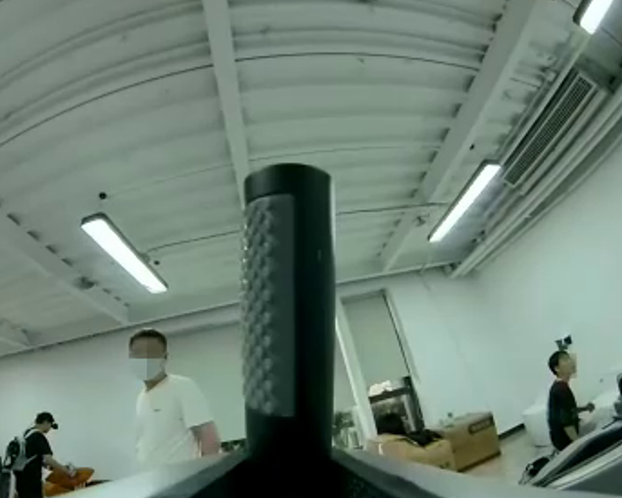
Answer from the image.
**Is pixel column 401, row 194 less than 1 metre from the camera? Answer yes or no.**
No

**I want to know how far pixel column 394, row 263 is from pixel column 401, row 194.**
1.43 metres

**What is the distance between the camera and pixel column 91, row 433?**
2.26 metres

